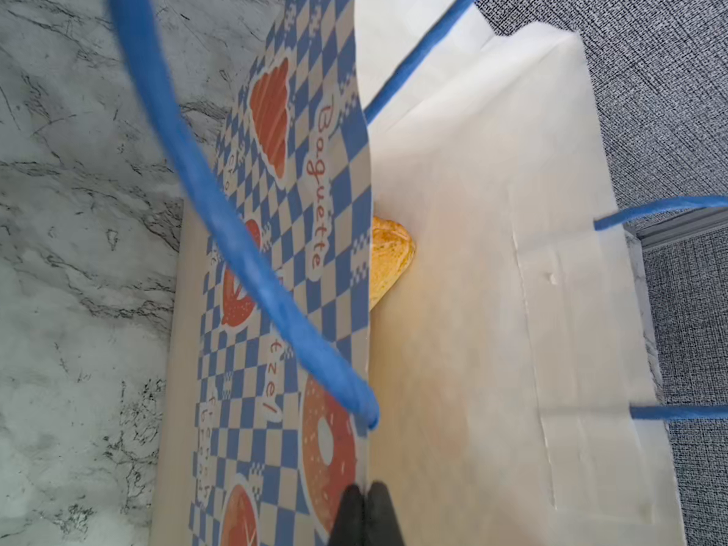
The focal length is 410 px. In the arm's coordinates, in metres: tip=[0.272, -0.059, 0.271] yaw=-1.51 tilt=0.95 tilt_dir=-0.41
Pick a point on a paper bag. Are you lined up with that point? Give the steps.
Paper bag: pixel (259, 474)
Where the gripper would land if lowered straight down: (290, 491)
Offset right in the picture: about -0.004 m
Offset up in the picture: about 0.003 m
Picture right, in the arm's axes = (cos(yaw), sin(yaw)) = (cos(-1.51), sin(-1.51)) = (0.061, -0.998)
Picture up, in the arm's axes = (-sin(yaw), cos(yaw)) = (0.998, 0.061)
Move = offset right * picture right + offset up * picture up = -0.004 * (0.061, -0.998) + 0.003 * (0.998, 0.061) = (0.003, 0.004) m
Goal = tip + move = (0.272, -0.059) + (0.003, 0.004) = (0.275, -0.055) m
Length of the move = sqrt(0.003^2 + 0.004^2) = 0.005 m
Lined up (within 0.02 m)? 0.005 < 0.02, so yes
